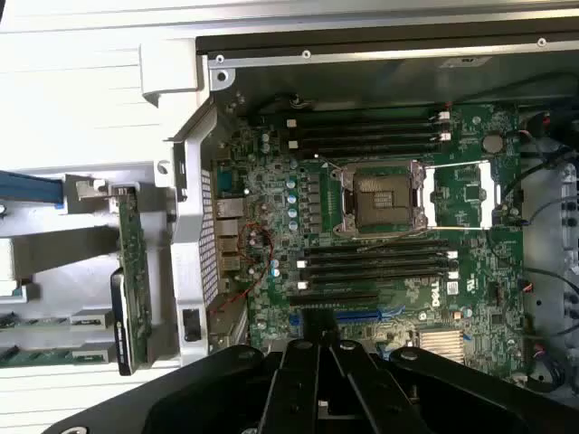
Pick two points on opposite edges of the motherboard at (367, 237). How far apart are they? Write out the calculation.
Real size ≈ 23.9 cm
Endpoints: (363, 109), (372, 344)
Size in pixels = √((372 - 363)² + (344 - 109)²) = 235 px
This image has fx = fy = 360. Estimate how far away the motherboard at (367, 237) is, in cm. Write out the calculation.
Distance = focal length · real size / size in pixels = 360 · 23.9 / 235 = 36.6 cm
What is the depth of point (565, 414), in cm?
7.6
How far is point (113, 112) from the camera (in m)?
0.374
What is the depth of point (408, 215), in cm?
35.8
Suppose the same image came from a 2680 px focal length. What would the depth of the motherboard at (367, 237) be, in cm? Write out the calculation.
Distance = focal length · real size / size in pixels = 2680 · 23.9 / 235 = 272.6 cm
